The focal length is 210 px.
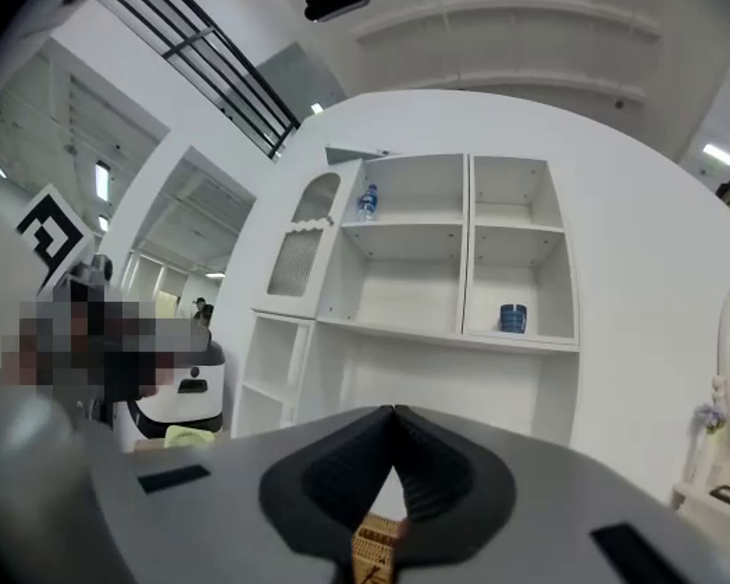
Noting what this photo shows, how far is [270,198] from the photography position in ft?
5.623

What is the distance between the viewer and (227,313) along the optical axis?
4.655 feet

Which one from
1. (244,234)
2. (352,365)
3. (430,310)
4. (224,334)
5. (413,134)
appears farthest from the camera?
(244,234)

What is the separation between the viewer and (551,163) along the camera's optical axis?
0.482 meters

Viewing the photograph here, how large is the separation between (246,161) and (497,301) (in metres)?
2.360

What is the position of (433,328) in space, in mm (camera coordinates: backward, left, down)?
(-697, -236, 128)

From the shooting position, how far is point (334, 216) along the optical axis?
709 mm

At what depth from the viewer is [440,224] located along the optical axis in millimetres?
562

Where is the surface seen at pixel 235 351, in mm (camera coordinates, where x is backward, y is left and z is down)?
(-1231, 830, 360)

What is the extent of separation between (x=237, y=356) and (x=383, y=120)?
1.942 metres

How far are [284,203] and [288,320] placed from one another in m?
1.236

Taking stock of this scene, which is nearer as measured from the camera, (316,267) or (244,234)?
(316,267)

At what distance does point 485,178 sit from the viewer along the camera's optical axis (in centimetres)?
65.9

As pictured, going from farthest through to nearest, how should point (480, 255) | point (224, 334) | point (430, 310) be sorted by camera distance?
point (224, 334) → point (430, 310) → point (480, 255)

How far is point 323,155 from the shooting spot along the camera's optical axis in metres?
1.563

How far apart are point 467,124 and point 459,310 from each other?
49.00 inches

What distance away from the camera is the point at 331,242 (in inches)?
26.37

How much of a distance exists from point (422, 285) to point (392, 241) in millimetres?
200

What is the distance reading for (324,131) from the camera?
5.824ft

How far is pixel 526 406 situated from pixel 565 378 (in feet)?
0.711

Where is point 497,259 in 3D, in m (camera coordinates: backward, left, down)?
(-0.634, -0.451, -0.120)

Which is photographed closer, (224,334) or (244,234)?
(224,334)
